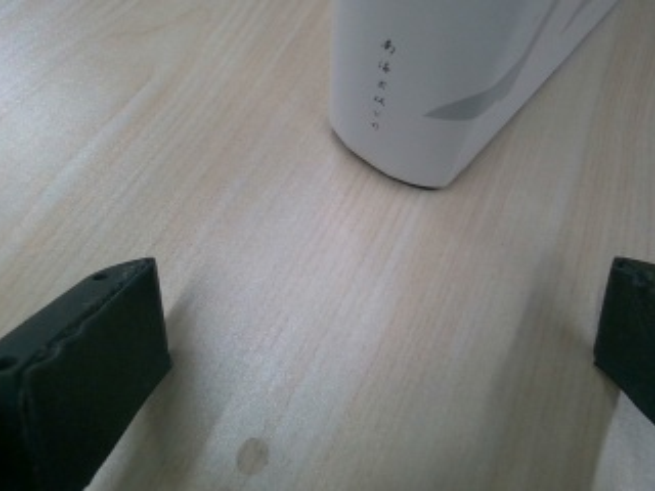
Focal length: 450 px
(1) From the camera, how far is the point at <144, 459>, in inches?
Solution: The camera is 3.4 inches from the point at <144, 459>.
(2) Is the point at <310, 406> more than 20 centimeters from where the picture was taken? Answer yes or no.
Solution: No
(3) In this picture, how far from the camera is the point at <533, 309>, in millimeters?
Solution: It's roughly 100 millimeters from the lens.
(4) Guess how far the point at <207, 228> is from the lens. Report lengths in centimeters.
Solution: 11.1 centimeters or so.
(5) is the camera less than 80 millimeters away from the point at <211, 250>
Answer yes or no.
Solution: No
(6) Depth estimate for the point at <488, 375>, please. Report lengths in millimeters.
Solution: The point at <488, 375> sits about 94 millimeters away.
